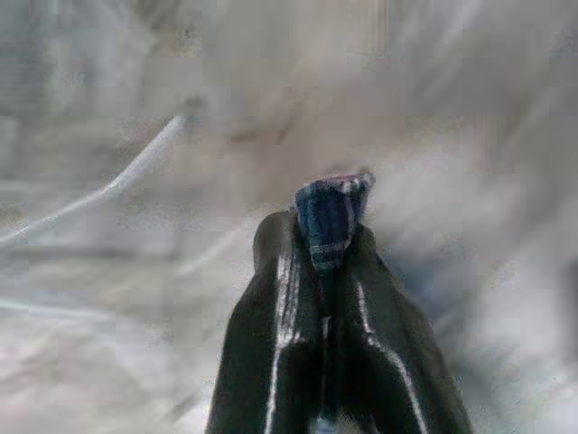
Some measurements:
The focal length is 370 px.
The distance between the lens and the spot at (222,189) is seventy-seven centimetres.
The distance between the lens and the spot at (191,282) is seventy-six centimetres.
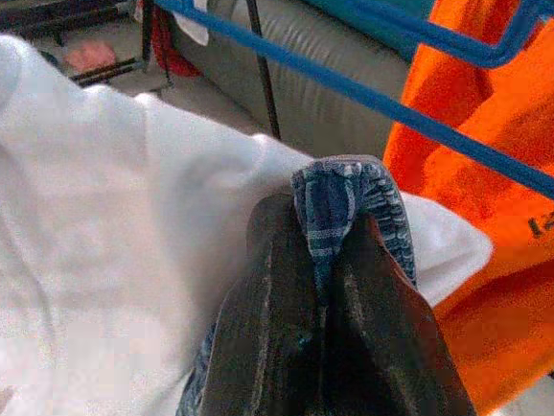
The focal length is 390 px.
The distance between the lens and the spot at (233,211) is ten centimetres.
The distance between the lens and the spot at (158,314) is eleven centimetres.
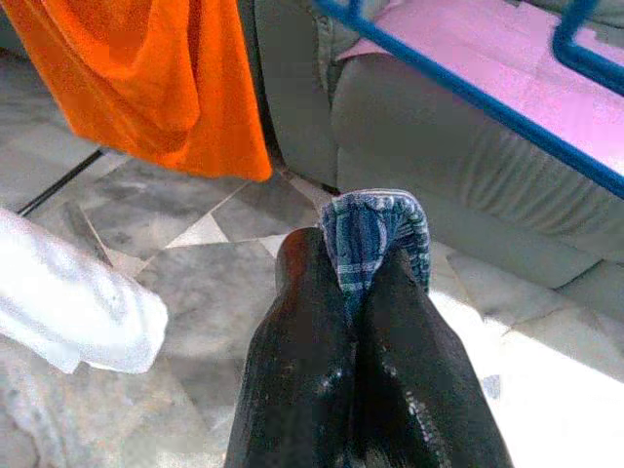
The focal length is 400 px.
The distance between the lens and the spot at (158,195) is one hundred one centimetres.
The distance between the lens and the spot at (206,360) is seventy-eight centimetres.
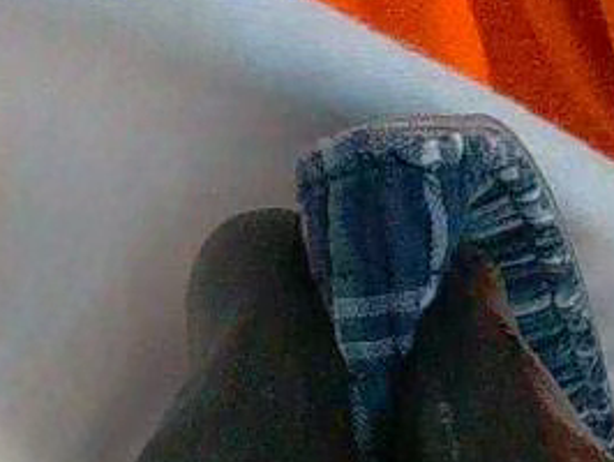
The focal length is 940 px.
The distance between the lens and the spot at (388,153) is seven centimetres.
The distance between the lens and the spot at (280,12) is nine centimetres.
